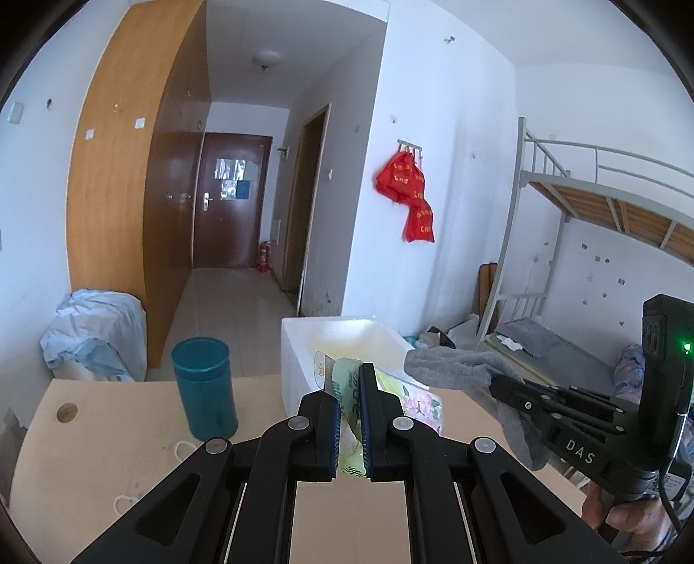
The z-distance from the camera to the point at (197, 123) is 2.1 m.
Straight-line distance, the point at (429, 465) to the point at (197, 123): 3.4 m.
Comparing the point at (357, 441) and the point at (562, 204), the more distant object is the point at (562, 204).
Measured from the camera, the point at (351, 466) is 0.1 m away.
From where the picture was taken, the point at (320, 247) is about 2.0 m away.
